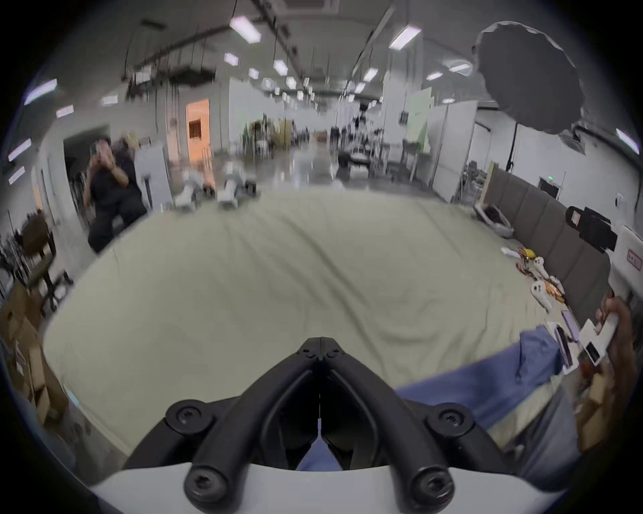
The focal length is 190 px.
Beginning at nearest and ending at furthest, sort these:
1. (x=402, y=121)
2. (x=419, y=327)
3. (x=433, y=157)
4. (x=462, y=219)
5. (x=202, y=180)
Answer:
(x=419, y=327)
(x=202, y=180)
(x=462, y=219)
(x=433, y=157)
(x=402, y=121)

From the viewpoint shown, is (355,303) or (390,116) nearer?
(355,303)

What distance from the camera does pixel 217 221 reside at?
60.5cm

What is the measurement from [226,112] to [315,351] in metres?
7.450

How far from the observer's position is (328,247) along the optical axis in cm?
51.2

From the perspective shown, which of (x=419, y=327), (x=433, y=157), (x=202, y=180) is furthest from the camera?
(x=433, y=157)

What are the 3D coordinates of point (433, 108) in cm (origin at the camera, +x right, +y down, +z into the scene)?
(230.6, -306.7, 265.1)

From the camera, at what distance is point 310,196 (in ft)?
2.761

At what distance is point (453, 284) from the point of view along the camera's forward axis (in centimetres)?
42.0

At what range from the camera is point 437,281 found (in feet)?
1.398

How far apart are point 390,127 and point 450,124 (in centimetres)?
281.6

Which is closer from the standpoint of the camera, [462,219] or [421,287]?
[421,287]

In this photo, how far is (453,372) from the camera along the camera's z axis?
0.233 m

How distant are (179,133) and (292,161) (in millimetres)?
4738

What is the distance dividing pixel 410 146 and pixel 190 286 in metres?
4.144

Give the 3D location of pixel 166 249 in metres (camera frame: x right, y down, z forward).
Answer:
(-0.473, -0.027, 0.458)

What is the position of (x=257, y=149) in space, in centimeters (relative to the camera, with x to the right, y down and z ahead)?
(-183.7, -314.5, 471.6)

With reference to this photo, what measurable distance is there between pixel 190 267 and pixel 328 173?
361.5 centimetres

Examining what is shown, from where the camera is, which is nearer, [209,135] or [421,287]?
[421,287]

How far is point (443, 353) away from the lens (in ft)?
0.884

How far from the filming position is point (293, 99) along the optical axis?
16.384 ft

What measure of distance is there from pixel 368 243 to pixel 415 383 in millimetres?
395

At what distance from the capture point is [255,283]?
380 mm
